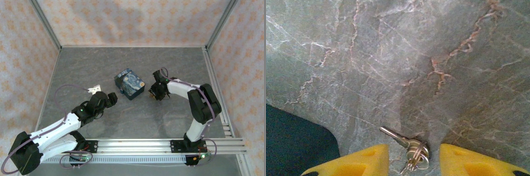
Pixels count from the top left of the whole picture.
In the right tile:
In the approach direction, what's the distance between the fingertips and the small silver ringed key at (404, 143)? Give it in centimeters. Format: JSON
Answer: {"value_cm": 0.5}
